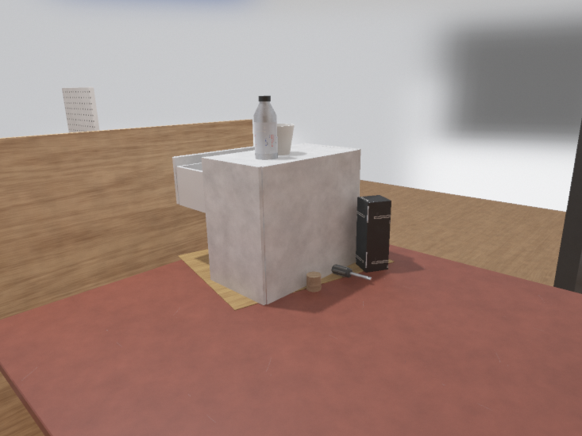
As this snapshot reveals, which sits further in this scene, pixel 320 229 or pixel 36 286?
pixel 36 286

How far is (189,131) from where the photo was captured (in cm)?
160.2

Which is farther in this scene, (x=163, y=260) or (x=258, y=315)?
(x=163, y=260)

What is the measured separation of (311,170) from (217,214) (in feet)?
0.88

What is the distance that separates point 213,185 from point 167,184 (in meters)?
0.54

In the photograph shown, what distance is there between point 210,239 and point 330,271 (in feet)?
1.14

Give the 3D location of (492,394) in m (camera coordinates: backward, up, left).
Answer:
(-0.739, -0.306, -0.349)

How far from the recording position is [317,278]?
1115mm

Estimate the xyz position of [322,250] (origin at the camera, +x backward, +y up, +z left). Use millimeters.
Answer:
(-1181, -88, -87)

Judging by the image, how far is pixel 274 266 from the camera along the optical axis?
1.05 meters

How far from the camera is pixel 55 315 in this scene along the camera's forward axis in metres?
1.04

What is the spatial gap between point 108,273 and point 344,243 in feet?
2.68

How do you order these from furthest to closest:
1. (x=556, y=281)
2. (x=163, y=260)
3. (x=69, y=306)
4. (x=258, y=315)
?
(x=556, y=281), (x=163, y=260), (x=69, y=306), (x=258, y=315)

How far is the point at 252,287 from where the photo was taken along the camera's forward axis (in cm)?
107.4

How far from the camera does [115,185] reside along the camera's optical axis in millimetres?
1438

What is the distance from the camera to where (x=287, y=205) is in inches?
41.24

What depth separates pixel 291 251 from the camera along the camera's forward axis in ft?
3.57

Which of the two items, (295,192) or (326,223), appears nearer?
(295,192)

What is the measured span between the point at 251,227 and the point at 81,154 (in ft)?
2.21

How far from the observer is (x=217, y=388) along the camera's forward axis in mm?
772

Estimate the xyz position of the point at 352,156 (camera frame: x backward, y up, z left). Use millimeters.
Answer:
(-1197, 172, -173)

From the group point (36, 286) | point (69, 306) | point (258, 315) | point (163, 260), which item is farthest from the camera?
point (163, 260)

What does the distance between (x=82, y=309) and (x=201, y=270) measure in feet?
1.08
